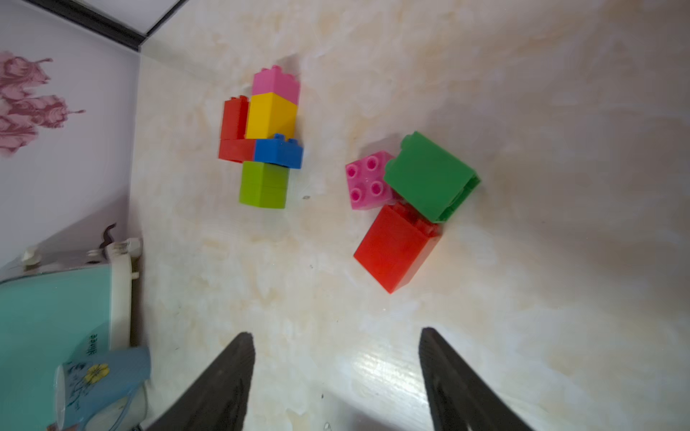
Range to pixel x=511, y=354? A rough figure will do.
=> 13 centimetres
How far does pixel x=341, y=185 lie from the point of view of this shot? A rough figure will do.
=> 20 centimetres
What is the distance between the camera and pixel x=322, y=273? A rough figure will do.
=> 21 centimetres
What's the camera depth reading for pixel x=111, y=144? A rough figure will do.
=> 54 centimetres
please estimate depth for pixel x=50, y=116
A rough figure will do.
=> 47 centimetres
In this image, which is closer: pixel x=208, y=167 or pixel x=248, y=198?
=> pixel x=248, y=198
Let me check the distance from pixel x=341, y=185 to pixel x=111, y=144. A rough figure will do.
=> 62 centimetres
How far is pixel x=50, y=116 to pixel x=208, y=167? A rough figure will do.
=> 42 centimetres
